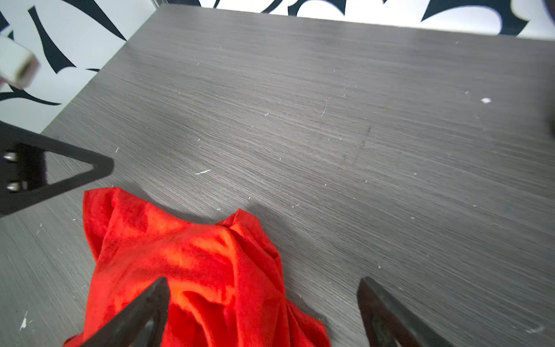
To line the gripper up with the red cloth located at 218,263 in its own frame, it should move 4.3 centimeters to the left and 6.7 centimeters down.
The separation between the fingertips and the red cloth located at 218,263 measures 10.6 centimeters.
